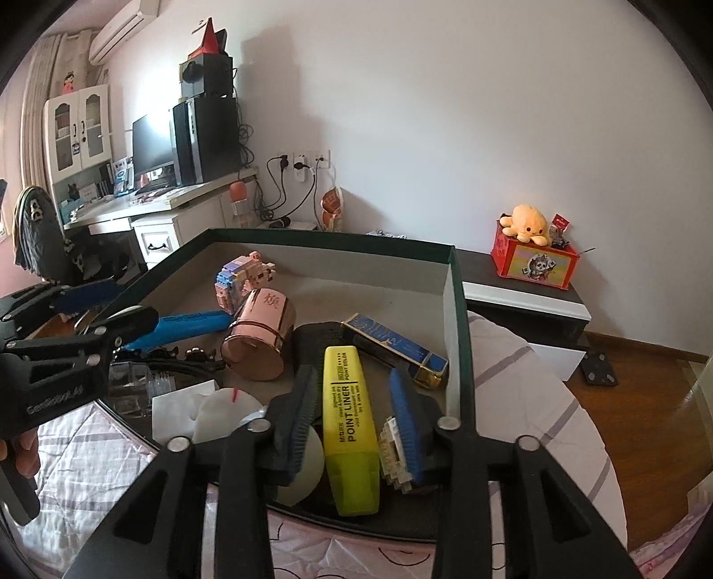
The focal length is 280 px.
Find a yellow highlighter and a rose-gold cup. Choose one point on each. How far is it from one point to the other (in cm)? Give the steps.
Yellow highlighter: pixel (350, 422), depth ≈ 12.5 cm
Rose-gold cup: pixel (263, 343), depth ≈ 16.1 cm
Offset in the image plane ≈ 6.3 cm
Depth offset = 16.1 − 12.5 = 3.6 cm
Distance = √(offset in the image plane² + depth offset²) = √(6.3² + 3.6²) = 7.3 cm
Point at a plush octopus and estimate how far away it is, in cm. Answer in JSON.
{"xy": [527, 222], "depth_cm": 78.1}
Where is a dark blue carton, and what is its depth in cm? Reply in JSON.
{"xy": [392, 343], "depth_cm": 18.4}
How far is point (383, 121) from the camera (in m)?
0.891
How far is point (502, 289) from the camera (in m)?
0.840
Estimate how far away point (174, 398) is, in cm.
14.0
